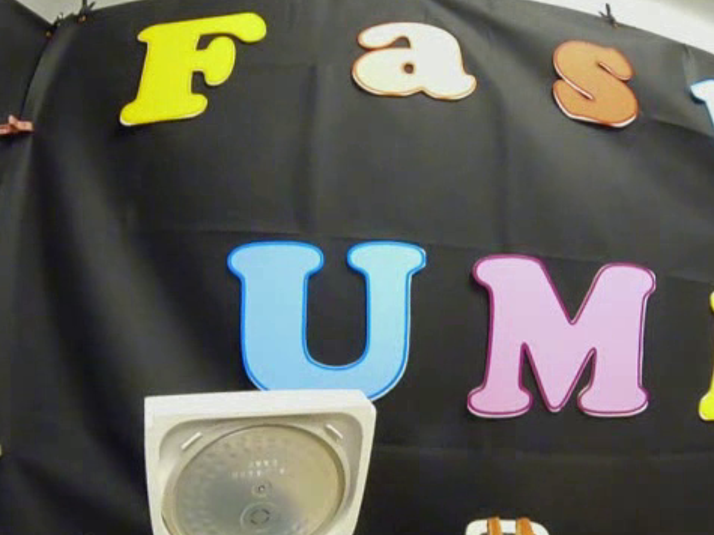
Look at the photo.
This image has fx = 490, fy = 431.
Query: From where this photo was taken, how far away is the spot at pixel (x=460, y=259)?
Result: roughly 0.83 m
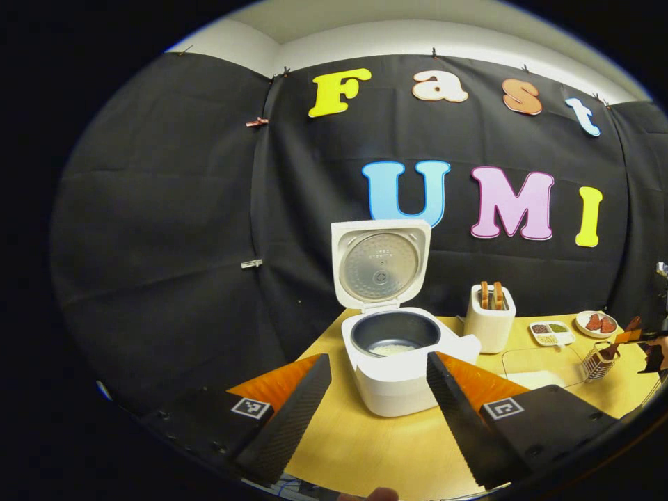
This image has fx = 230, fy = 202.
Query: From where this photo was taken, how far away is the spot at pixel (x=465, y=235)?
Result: roughly 0.71 m
